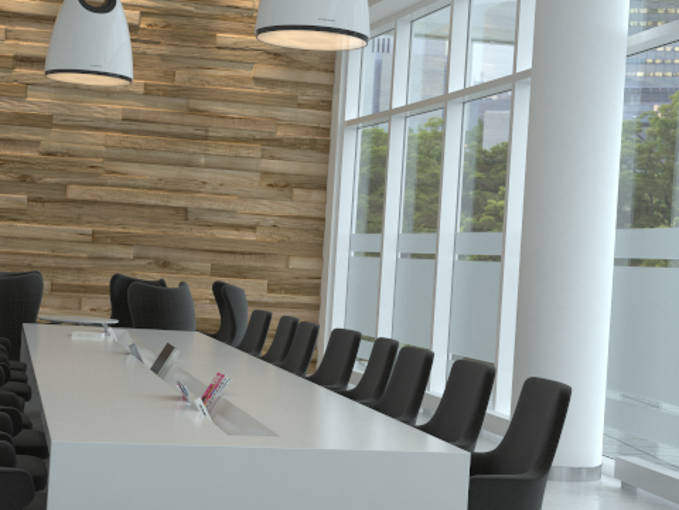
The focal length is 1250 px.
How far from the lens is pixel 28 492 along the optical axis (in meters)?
4.30

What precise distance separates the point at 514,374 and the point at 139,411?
4412 millimetres

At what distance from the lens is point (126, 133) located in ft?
50.5

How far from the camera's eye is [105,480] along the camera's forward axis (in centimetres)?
424

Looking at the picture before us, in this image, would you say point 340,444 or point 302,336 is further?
point 302,336

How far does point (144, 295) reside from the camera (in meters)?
11.2

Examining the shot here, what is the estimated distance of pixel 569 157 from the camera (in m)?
8.75

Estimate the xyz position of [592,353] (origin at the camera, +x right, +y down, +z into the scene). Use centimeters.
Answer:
(175, 68, 878)

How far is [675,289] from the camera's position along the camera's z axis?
8726 millimetres

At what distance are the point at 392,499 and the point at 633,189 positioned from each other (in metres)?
5.47

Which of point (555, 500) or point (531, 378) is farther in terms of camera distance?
point (555, 500)

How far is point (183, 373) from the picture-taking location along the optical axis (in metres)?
7.11

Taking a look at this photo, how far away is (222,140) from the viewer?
15649 mm

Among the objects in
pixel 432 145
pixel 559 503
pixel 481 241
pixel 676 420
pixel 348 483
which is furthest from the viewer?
pixel 432 145

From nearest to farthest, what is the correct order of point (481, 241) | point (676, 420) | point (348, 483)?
point (348, 483)
point (676, 420)
point (481, 241)

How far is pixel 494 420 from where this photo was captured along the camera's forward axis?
35.0ft

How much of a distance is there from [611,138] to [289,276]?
7560 mm

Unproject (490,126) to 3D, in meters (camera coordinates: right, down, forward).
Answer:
(1.45, -1.23, 12.11)

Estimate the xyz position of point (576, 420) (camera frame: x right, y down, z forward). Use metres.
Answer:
(1.64, 1.14, 8.74)

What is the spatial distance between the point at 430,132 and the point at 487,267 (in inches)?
85.9

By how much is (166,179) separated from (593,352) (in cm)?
796

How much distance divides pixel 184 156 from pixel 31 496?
1146 centimetres

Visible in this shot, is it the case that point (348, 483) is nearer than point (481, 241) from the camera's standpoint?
Yes
